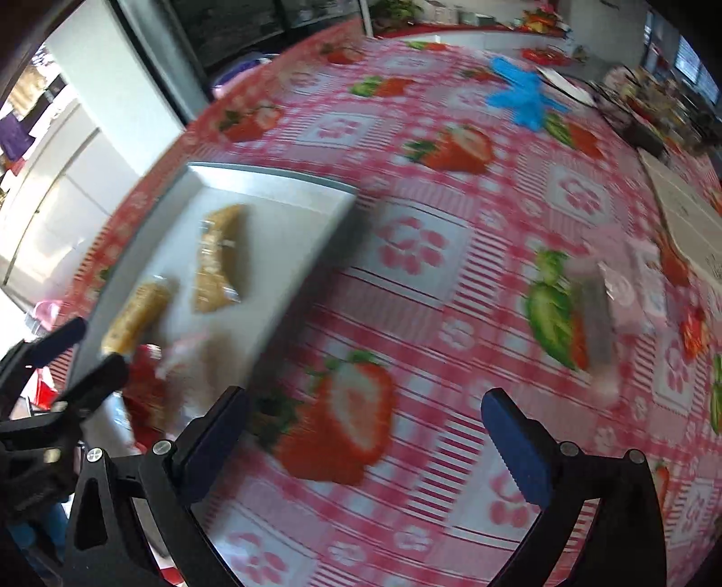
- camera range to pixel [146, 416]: 13.1 cm
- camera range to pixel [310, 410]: 15.2 cm
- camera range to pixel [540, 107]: 21.6 cm
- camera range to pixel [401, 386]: 15.0 cm
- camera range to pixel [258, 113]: 27.9 cm
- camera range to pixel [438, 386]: 14.6 cm
